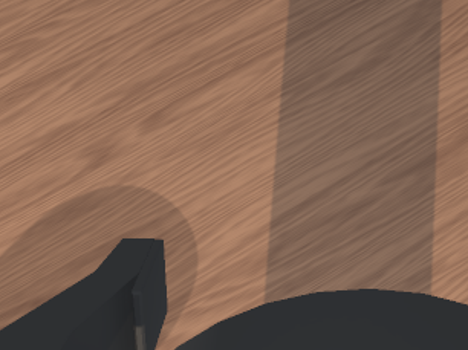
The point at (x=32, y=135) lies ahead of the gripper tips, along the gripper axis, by 24.7 centimeters.
